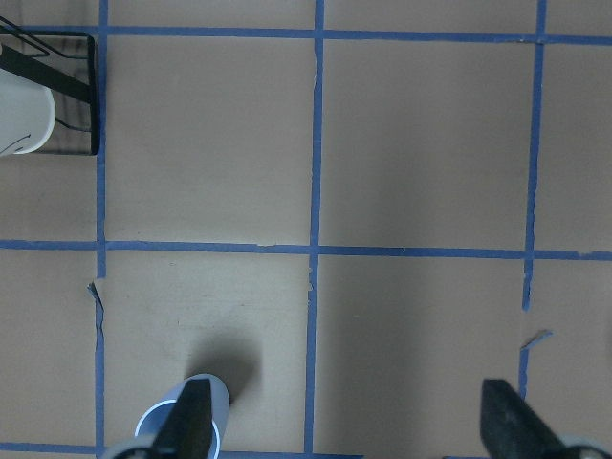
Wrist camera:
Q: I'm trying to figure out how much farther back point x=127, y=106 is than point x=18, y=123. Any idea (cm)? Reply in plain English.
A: Approximately 11.5 centimeters.
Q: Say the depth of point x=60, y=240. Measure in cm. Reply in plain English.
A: 50.2 centimeters.
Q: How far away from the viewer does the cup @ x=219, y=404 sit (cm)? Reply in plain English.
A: I'd estimate 45.3 centimeters.
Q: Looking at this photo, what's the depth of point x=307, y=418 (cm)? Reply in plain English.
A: The camera is 50.7 centimeters from point x=307, y=418.
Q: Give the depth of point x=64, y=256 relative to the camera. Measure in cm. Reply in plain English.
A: It's 50.3 centimeters away.
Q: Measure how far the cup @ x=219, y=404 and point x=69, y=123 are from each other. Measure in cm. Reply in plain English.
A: That's roughly 34.3 centimeters.
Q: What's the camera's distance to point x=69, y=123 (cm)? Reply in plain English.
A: Estimated at 48.7 centimeters.
